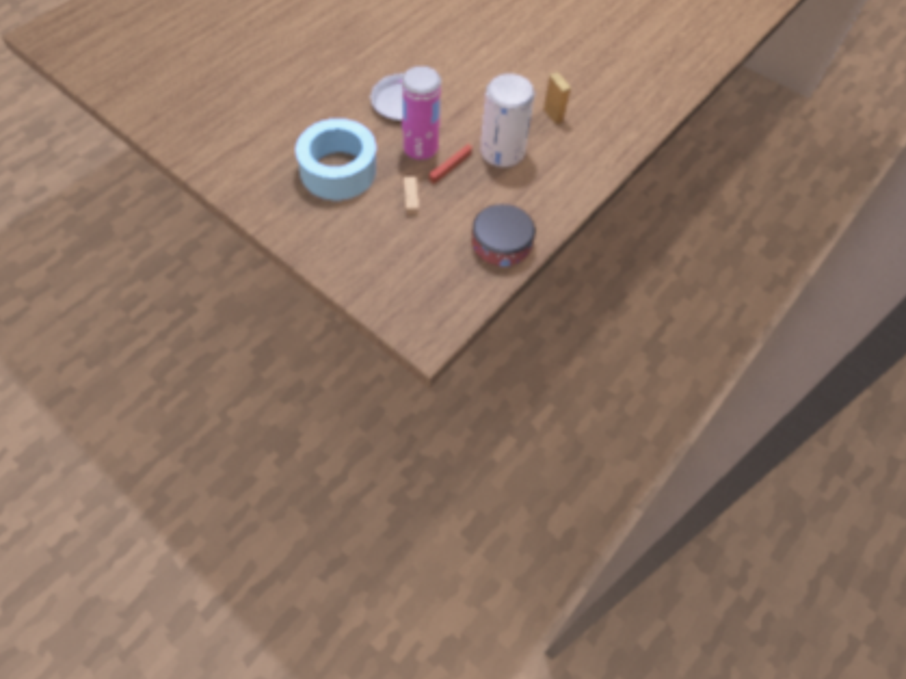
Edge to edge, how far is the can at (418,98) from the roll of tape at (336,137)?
Approx. 4.7 cm
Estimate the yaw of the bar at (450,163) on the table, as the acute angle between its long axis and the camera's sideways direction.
Approx. 48 degrees
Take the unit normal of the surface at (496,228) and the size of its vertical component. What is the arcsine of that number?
Approx. 90 degrees
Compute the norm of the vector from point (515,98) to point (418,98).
Approx. 13.0 cm
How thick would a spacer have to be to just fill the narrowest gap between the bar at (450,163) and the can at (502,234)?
Approx. 9.5 cm
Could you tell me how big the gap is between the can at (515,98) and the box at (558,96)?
Approx. 6.8 cm
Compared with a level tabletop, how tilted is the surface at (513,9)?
Approx. 0 degrees
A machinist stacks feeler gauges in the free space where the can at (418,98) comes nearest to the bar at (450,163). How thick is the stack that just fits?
Approx. 2.7 cm
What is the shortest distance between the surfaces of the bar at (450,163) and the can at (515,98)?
Approx. 1.2 cm
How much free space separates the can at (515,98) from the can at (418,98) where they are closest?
Approx. 6.2 cm
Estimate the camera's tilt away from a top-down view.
Approx. 29 degrees
